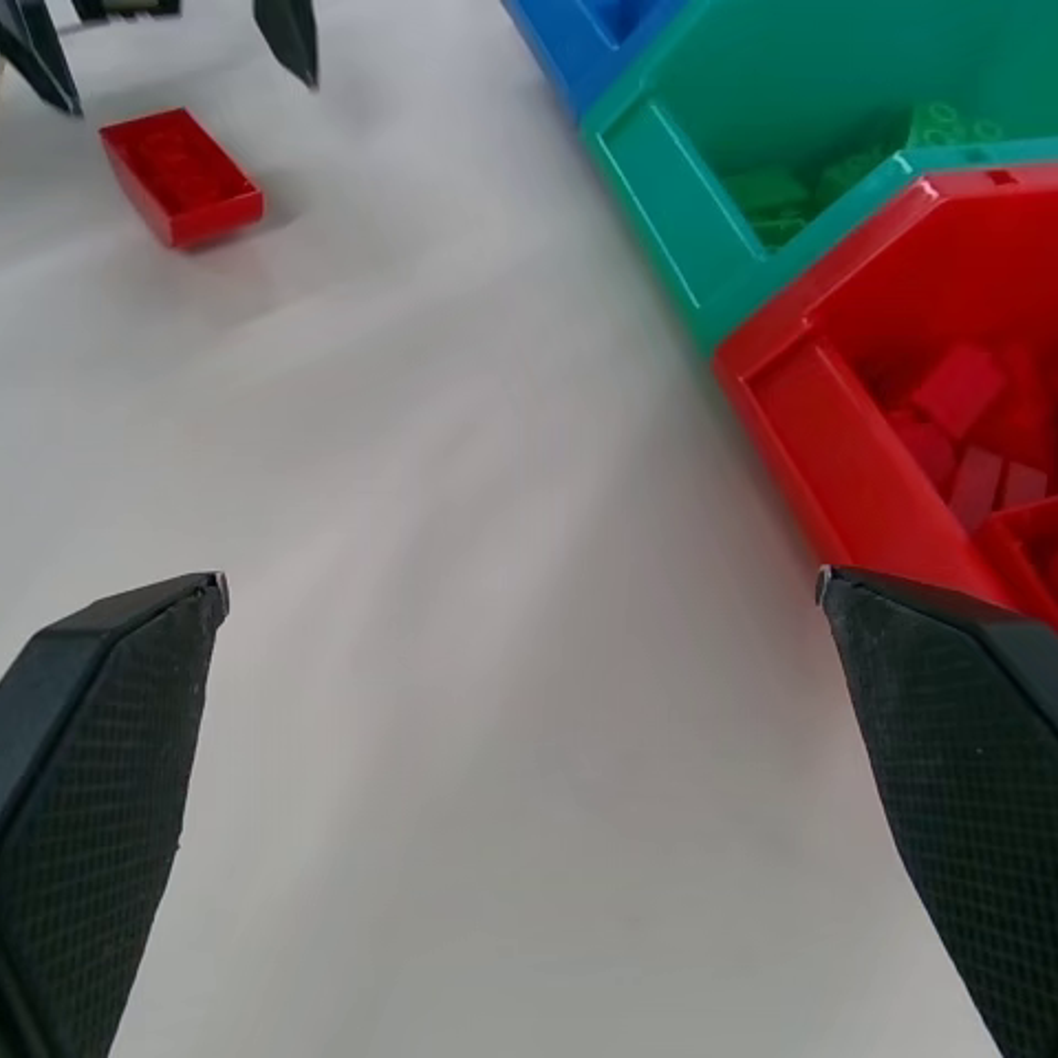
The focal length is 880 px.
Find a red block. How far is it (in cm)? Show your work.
Pixel: (177, 175)
Endpoints: (140, 209), (214, 144)
Size in the image = sqrt((214 - 140)^2 + (209 - 144)^2) = 98 px
Physical size: about 3.4 cm
Depth = focal length * physical size / size in the image = 880 * 3.4 / 98 = 30.5 cm
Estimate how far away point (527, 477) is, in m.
0.242
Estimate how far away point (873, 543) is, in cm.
18.3
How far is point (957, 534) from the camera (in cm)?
17.3
